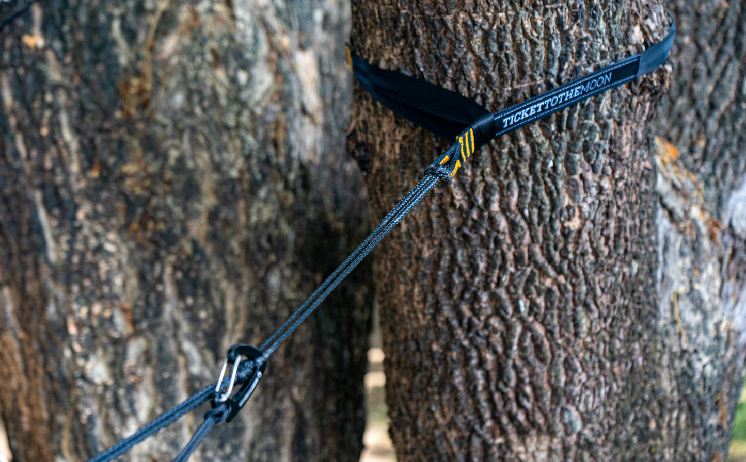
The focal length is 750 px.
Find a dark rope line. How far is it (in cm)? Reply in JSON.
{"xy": [348, 264], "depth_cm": 67.7}
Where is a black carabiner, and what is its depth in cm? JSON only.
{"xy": [247, 383], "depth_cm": 69.1}
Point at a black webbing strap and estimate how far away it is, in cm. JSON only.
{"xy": [509, 119], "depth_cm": 73.3}
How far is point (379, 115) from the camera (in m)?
0.829
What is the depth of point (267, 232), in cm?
101.9
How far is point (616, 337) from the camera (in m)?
0.864
